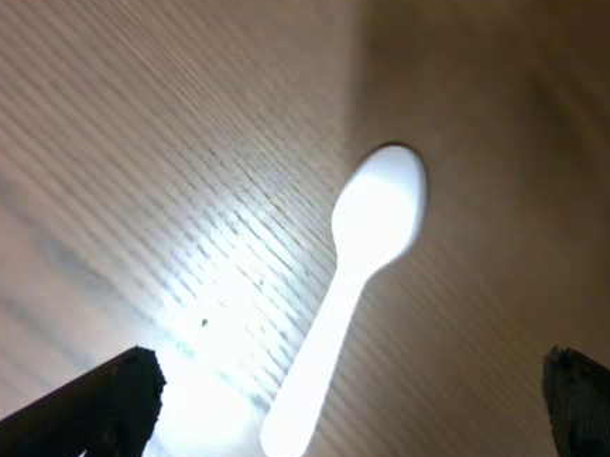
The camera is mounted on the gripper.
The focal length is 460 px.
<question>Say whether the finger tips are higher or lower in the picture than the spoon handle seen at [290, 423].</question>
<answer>In the picture, the finger tips appear higher than the spoon handle seen at [290, 423].</answer>
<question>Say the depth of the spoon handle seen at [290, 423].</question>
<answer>Close to 218 mm.</answer>
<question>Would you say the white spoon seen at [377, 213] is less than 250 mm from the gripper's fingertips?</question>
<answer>yes</answer>
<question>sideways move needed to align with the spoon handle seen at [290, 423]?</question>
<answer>That's 27 mm left.</answer>
